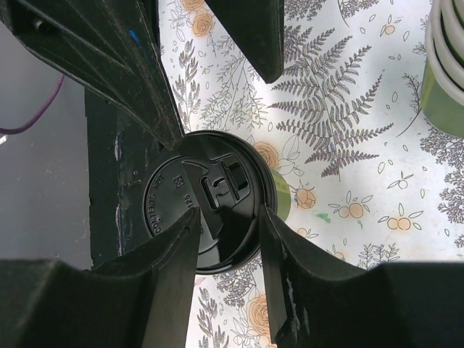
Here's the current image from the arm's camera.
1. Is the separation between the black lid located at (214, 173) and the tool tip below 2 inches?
yes
